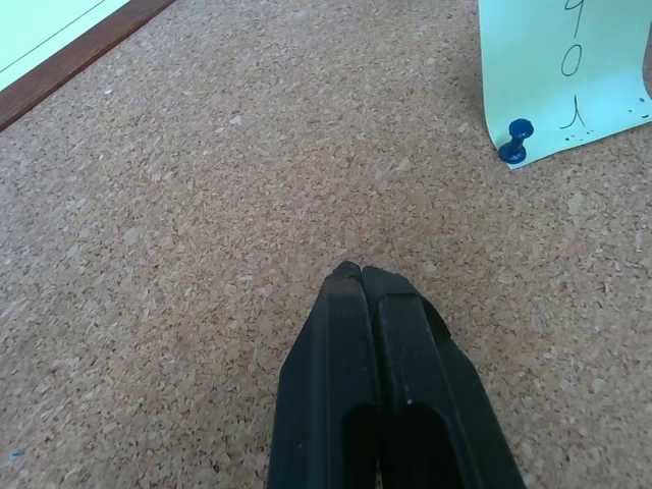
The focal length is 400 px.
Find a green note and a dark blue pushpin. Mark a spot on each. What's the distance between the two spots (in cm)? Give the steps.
Green note: pixel (562, 60), depth ~ 12.0 cm
Dark blue pushpin: pixel (512, 153), depth ~ 12.1 cm
Offset in the image plane ~ 3.2 cm
Depth offset = 12.1 - 12.0 = 0.1 cm
Distance = sqrt(offset in the image plane**2 + depth offset**2) = sqrt(3.2**2 + 0.1**2) = 3.2 cm
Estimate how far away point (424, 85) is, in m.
0.144
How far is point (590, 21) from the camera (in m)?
0.113
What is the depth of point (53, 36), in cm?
19.2
